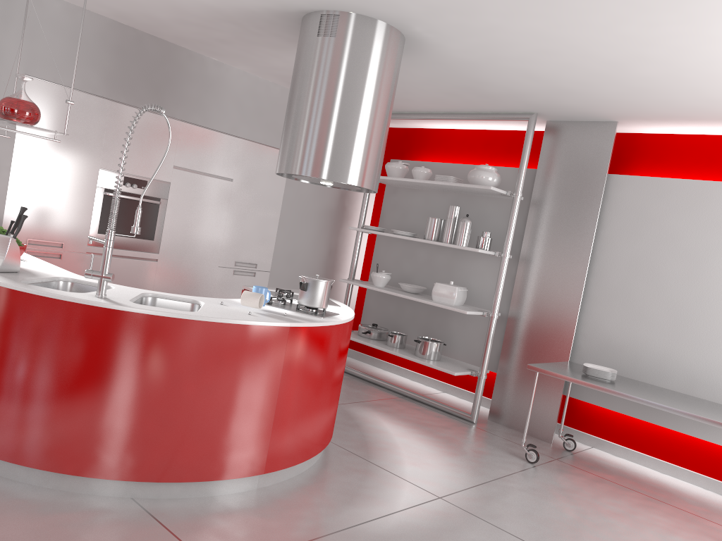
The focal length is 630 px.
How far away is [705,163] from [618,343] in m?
1.52

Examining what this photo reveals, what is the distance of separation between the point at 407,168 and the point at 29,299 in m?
3.83

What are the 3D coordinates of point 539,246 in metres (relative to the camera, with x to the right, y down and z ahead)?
(1.49, -0.20, 5.21)

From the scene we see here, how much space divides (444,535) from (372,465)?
0.84 m

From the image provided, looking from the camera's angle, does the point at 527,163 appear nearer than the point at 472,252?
Yes

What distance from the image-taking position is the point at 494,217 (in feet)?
18.4

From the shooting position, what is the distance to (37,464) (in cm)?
277

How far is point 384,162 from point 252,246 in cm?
193

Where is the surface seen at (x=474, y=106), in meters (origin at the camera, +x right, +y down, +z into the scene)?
(0.95, -1.37, 5.23)

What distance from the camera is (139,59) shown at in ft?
15.7

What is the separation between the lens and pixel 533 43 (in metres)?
3.50

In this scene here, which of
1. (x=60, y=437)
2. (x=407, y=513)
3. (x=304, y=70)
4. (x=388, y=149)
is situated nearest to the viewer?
(x=60, y=437)

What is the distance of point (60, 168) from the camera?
14.8ft

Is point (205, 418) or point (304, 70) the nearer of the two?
point (205, 418)

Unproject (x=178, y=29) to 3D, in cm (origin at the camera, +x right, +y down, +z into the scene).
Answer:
(-133, -175, 455)

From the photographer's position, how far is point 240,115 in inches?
217

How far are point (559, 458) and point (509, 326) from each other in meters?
1.17

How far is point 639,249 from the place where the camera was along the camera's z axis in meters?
4.74

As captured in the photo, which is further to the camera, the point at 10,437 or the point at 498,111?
the point at 498,111

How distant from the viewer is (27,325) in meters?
2.76

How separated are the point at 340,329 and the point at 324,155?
100 cm

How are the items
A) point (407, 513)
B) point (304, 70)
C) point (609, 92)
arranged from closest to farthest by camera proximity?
point (407, 513), point (304, 70), point (609, 92)

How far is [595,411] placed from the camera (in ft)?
16.9
